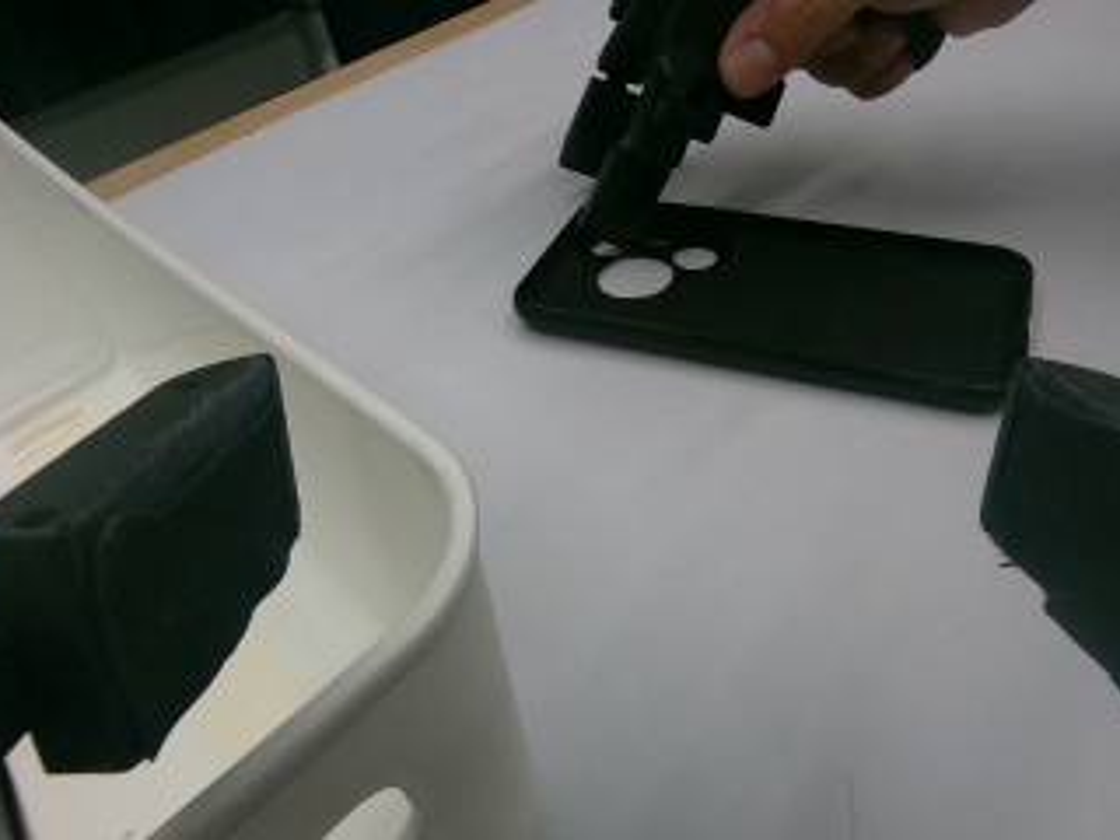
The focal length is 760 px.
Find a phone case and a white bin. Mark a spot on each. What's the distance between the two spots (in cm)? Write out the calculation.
Phone case: pixel (883, 313), depth ~ 26.0 cm
White bin: pixel (348, 740), depth ~ 8.2 cm
Difference in the image plane ~ 14.6 cm
Depth difference = 26.0 - 8.2 = 17.8 cm
Distance = sqrt(difference in the image plane**2 + depth difference**2) = sqrt(14.6**2 + 17.8**2) = 23.0 cm
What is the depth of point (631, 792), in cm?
15.7
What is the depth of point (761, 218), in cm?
30.4
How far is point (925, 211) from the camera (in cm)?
30.6
